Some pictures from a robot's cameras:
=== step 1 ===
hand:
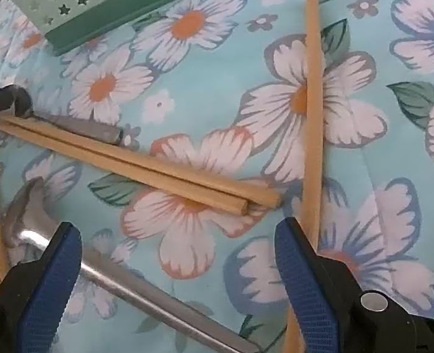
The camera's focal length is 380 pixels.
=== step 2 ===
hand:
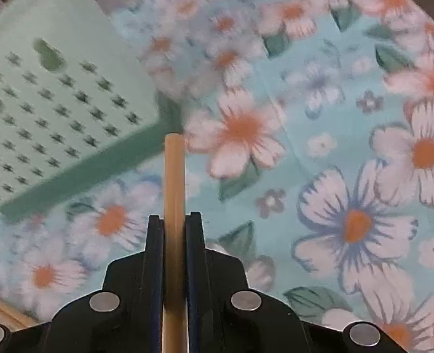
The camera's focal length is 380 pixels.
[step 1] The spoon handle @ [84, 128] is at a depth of 20.9 centimeters.
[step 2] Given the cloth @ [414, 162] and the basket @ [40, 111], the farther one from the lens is the basket.
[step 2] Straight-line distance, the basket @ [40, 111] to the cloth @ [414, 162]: 23.3 centimeters.
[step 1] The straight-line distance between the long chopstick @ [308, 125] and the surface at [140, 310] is 10.1 centimeters.
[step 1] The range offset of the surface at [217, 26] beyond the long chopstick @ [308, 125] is 5.0 centimeters.
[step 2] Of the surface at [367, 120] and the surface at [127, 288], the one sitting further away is the surface at [367, 120].
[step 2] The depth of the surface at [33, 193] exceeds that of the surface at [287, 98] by 3.8 centimeters.
